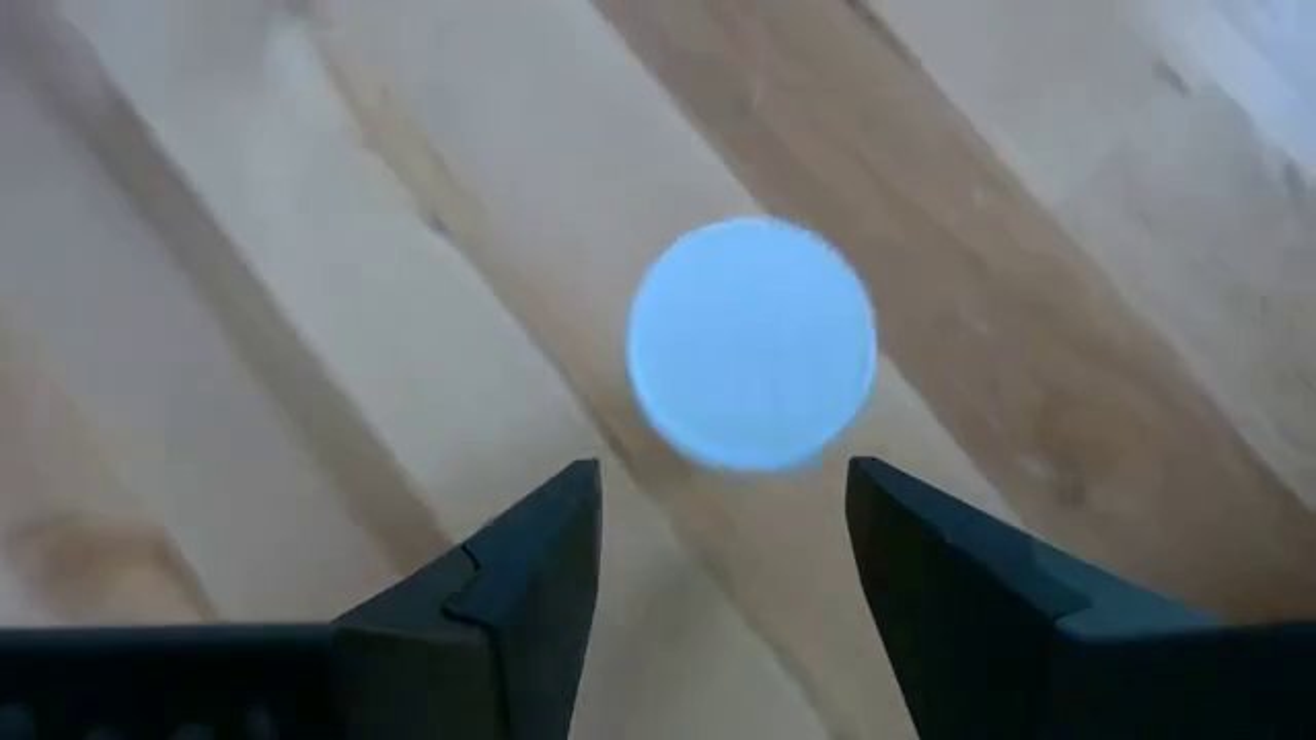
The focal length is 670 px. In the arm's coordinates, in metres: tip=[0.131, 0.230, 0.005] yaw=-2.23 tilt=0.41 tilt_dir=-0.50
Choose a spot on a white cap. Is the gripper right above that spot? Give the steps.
White cap: at (751, 342)
Where the gripper would land: (734, 471)
Error right in the image ~ 0.000 m
Error up in the image ~ 0.020 m
Image right, in the arm's axes = (cos(yaw), sin(yaw)) = (cos(-2.23), sin(-2.23)) = (-0.612, -0.790)
Image up, in the arm's axes = (-sin(yaw), cos(yaw)) = (0.790, -0.612)
Move = error right * image right + error up * image up = 0.000 * (-0.612, -0.790) + 0.020 * (0.790, -0.612) = (0.016, -0.012) m
Goal = tip + move = (0.131, 0.230) + (0.016, -0.012) = (0.147, 0.218) m
Length of the move = sqrt(0.016**2 + (-0.012)**2) = 0.02000 m
Lined up (within 0.02 m)? 0.02000 >= 0.02, so no
